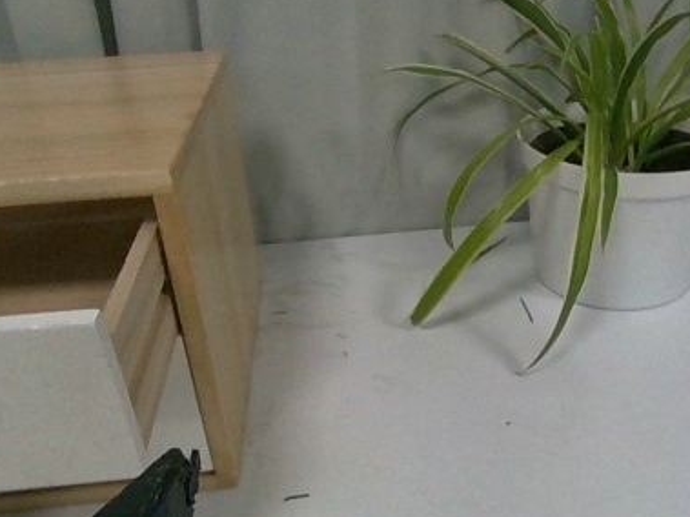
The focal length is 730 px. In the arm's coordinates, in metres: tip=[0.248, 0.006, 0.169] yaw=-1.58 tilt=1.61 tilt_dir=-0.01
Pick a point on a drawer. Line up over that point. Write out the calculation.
Drawer: pixel (17, 399)
Spot straight below the gripper: below the picture
Error right in the picture ≈ -0.154 m
Error up in the picture ≈ 0.141 m
Picture right, in the arm's axes = (cos(yaw), sin(yaw)) = (cos(-1.58), sin(-1.58)) = (-0.009, -1.000)
Picture up, in the arm's axes = (-sin(yaw), cos(yaw)) = (1.000, -0.009)
Move = error right × picture right + error up × picture up = -0.154 × (-0.009, -1.000) + 0.141 × (1.000, -0.009) = (0.142, 0.153) m
New position = tip + move = (0.248, 0.006) + (0.142, 0.153) = (0.390, 0.159) m
Distance to move = √(0.142² + 0.153²) = 0.209 m
Already lined up (within 0.02 m)? 0.209 ≥ 0.02, so no
